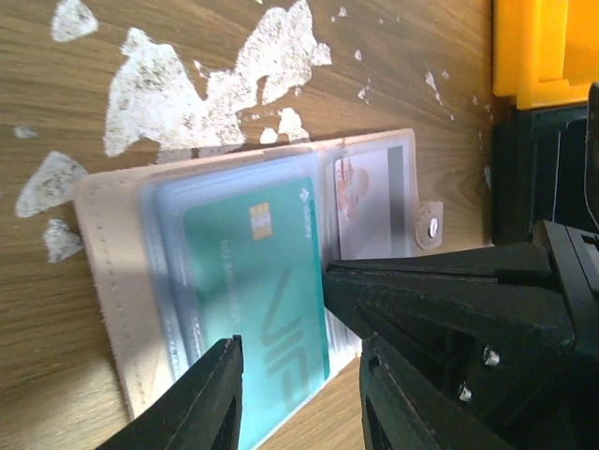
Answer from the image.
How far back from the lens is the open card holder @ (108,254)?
Roughly 0.092m from the viewpoint.
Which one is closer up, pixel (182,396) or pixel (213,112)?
Closer: pixel (182,396)
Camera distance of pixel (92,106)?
About 0.089m.
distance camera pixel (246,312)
Pixel (246,312) sits about 0.116m away.
